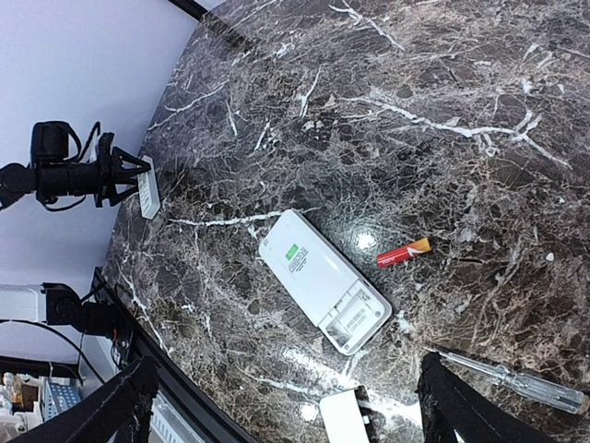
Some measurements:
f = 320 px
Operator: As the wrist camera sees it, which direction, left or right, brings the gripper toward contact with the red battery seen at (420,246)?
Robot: right
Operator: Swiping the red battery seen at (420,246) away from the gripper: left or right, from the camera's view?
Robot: right
